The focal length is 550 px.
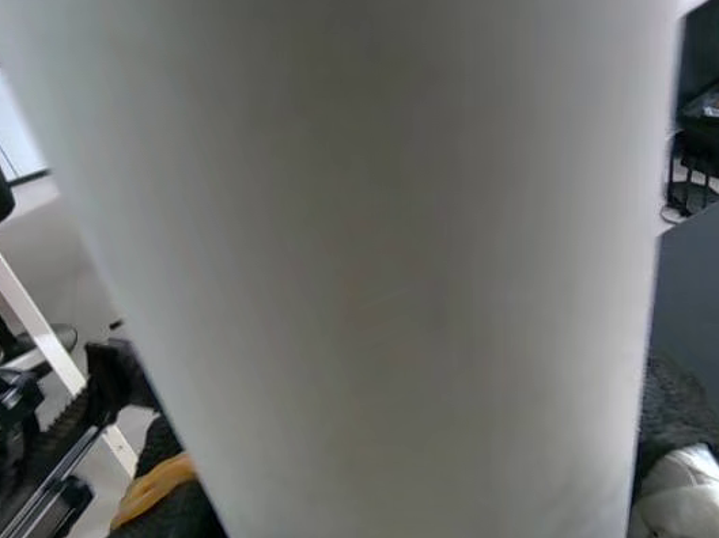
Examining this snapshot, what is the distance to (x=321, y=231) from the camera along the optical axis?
4.5 cm

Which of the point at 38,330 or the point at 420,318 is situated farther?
the point at 38,330

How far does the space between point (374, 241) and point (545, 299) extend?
0.02m

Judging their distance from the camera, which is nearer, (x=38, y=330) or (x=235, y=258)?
(x=235, y=258)

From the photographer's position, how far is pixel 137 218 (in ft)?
0.16

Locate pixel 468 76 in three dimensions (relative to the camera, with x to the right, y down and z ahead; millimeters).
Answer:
(8, -14, 39)

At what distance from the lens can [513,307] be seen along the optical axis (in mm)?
48

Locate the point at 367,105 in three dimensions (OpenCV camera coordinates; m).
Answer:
(0.001, -0.012, 0.040)

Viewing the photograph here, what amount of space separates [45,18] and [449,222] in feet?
0.12

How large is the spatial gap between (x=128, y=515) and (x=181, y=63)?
1.97 inches

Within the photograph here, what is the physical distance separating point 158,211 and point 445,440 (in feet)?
0.12

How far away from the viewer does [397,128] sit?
0.04 meters

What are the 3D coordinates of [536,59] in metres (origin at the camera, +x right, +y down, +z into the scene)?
(0.013, -0.016, 0.040)

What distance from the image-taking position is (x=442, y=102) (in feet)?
0.13

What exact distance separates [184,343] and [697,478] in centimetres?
5.6

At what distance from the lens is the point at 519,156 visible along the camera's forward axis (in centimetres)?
4.2

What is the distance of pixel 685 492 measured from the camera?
0.188ft

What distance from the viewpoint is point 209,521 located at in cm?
6.3

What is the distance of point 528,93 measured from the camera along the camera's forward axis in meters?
0.04

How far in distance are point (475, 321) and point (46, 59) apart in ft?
0.14
